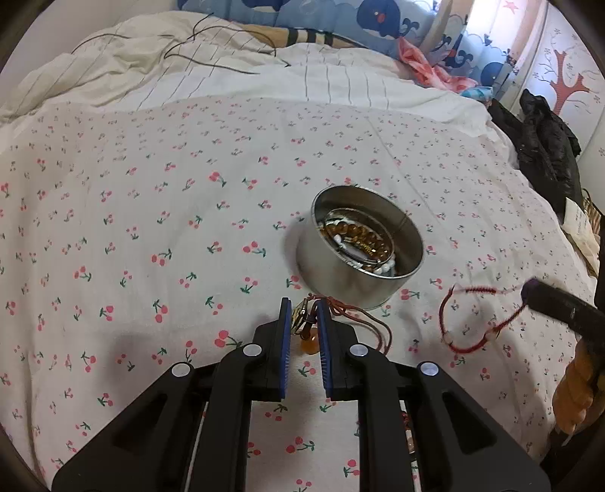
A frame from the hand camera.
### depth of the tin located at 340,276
154 mm

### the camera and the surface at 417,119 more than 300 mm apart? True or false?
true

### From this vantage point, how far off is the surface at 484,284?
212 mm

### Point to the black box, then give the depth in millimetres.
I can't tell, because I don't see any black box.

